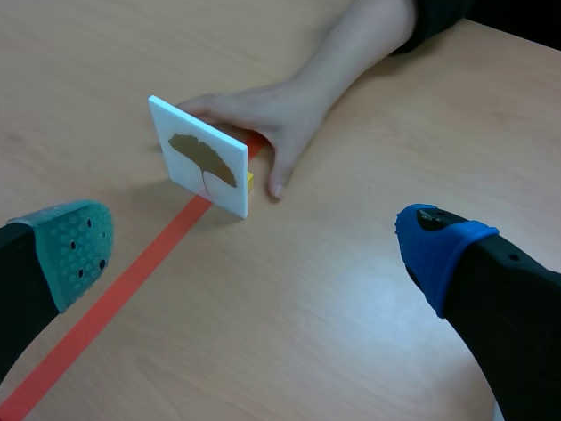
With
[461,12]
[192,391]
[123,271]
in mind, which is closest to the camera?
[192,391]

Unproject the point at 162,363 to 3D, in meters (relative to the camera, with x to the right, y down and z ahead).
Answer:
(-0.093, 0.120, 0.274)

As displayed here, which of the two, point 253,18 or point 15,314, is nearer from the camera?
point 15,314

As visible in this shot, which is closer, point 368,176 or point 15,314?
point 15,314

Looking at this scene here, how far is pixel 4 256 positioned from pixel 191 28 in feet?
1.620

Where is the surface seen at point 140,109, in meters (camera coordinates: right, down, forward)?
(-0.164, -0.119, 0.408)

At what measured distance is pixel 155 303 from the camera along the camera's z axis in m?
0.297

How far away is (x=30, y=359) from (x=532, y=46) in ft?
2.302

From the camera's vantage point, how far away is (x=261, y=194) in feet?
1.162

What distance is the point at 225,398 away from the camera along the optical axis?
26.4 centimetres

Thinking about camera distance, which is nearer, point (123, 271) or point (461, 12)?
point (123, 271)

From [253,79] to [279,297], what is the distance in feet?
0.911

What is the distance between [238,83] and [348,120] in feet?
0.477

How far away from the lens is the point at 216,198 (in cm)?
33.7

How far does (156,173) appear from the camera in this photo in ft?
1.190

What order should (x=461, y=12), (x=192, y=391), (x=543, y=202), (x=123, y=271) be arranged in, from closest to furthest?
(x=192, y=391)
(x=123, y=271)
(x=543, y=202)
(x=461, y=12)

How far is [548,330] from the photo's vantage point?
0.062 m

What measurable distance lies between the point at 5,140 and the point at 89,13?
0.240 metres

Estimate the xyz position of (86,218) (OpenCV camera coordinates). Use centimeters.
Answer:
(-5.4, 0.2, 9.8)

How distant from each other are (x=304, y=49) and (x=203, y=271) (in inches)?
13.10

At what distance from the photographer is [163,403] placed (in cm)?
26.1

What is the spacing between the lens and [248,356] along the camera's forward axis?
279mm

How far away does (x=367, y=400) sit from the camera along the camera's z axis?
10.48 inches
